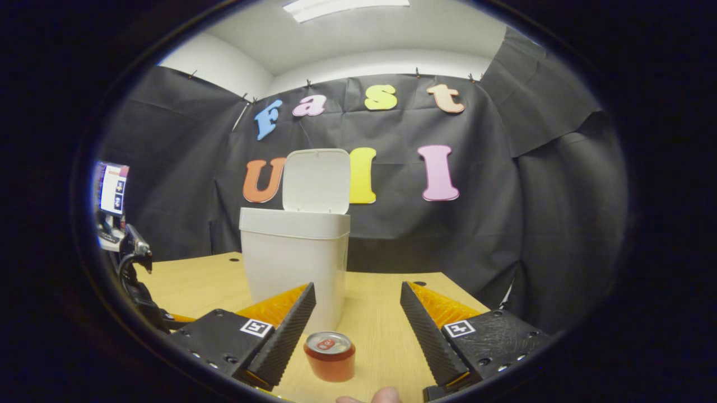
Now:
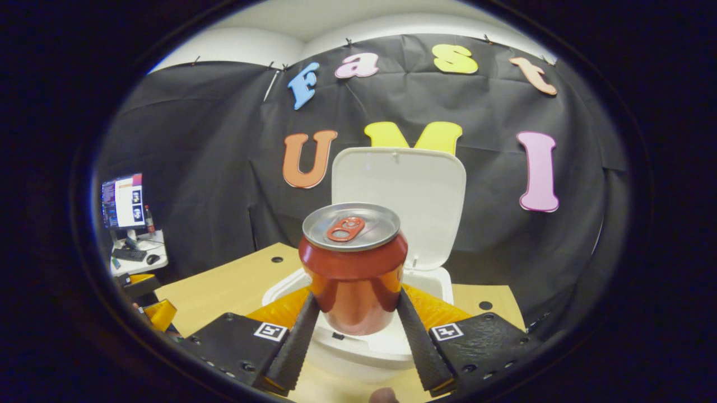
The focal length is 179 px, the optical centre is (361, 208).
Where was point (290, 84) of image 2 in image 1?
[256, 117]
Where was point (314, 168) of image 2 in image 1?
[269, 186]
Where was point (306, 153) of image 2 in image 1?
[263, 175]
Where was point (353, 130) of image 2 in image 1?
hidden
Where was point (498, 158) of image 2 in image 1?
[403, 168]
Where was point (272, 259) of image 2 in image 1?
[230, 260]
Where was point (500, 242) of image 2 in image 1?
[415, 229]
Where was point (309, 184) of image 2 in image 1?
[264, 199]
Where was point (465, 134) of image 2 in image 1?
[379, 154]
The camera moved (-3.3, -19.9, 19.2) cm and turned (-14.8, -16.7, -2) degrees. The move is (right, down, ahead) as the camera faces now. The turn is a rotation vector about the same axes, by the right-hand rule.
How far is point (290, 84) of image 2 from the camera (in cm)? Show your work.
Same point in image 1: (256, 117)
Lens distortion: too large to triangulate
Estimated depth ≈ 79.9 cm
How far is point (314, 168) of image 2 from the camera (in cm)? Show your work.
Same point in image 1: (269, 186)
Lens distortion: too large to triangulate
Estimated depth ≈ 78.0 cm
